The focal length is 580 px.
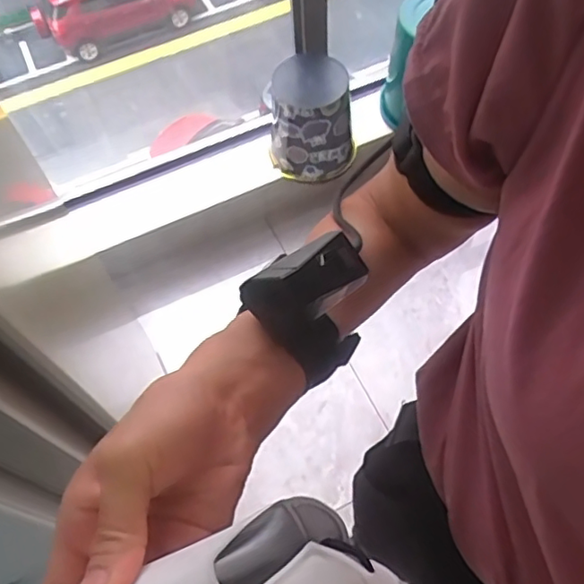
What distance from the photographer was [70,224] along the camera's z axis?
147.0 cm

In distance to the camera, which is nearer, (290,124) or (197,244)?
(290,124)

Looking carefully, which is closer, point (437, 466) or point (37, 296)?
point (437, 466)

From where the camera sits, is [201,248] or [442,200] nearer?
[442,200]

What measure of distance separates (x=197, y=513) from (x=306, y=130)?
1229mm

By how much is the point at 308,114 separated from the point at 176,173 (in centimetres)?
42.1

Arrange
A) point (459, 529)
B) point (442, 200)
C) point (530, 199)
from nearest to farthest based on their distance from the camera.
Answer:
point (530, 199), point (442, 200), point (459, 529)

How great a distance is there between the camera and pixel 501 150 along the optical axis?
0.757 feet

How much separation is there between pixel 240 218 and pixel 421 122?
4.557 ft

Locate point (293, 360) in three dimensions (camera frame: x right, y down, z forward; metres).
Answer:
(0.001, 0.035, 0.298)

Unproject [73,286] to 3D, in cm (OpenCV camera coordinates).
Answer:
(-54.8, -1.5, 147.0)

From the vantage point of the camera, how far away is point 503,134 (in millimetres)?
224

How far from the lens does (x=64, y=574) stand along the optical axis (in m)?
0.24

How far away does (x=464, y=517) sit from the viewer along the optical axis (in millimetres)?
346

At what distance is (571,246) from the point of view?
7.84 inches

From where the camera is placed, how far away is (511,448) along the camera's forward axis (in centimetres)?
24.3

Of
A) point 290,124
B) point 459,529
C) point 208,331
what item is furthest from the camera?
point 208,331

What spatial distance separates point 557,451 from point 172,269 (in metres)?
1.50

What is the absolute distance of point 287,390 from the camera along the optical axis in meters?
0.29

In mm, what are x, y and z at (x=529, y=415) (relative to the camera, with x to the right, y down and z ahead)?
(90, 47, 222)

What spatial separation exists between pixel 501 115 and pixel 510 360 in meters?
0.09

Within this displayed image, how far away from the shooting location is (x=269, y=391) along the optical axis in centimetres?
28.1

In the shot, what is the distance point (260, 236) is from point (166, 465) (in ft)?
5.00
